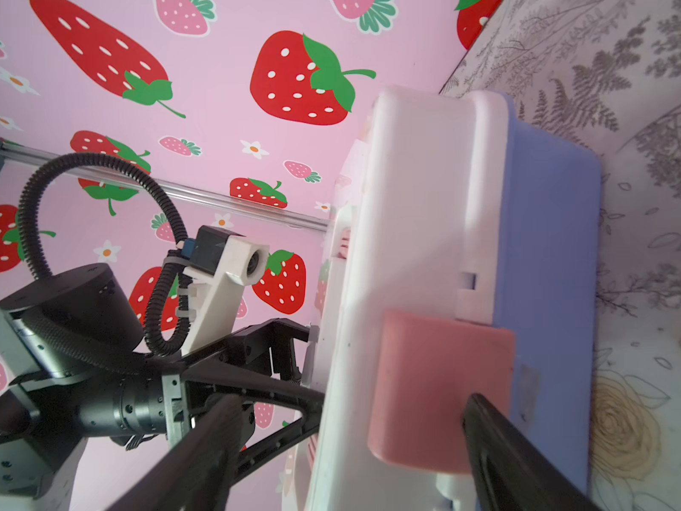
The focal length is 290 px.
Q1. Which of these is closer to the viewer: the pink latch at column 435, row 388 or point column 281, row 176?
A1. The pink latch at column 435, row 388

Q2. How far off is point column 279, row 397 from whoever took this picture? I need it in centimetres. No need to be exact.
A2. Approx. 17 centimetres

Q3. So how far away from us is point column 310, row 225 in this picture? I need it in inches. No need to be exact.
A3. Approx. 36 inches

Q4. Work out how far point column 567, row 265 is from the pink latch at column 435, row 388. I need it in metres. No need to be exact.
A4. Approx. 0.09 metres

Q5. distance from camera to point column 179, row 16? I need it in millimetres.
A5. Approx. 396 millimetres

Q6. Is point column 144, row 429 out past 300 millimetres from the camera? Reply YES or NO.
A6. NO

